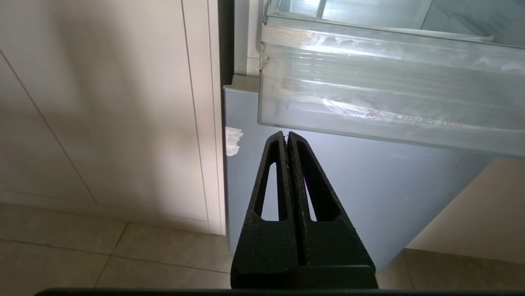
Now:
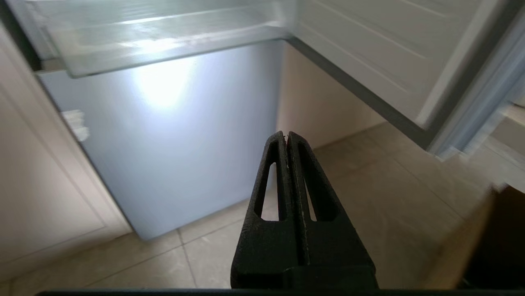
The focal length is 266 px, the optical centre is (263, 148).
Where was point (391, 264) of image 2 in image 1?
out of view
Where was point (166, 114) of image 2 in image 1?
hidden
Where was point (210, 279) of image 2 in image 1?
out of view
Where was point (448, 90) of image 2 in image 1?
out of view
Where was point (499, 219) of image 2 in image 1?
out of view
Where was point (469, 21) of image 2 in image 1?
out of view
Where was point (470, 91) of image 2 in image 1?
out of view
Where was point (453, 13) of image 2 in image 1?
out of view
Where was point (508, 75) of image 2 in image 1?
out of view
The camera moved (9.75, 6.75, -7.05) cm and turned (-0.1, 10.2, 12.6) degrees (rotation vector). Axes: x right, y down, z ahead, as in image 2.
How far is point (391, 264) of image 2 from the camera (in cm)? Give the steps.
Same point in image 1: out of view, so can't triangulate
Estimated depth ~ 110.0 cm
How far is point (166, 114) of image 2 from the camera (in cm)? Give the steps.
Same point in image 1: hidden, so can't triangulate
Estimated depth ~ 75.7 cm
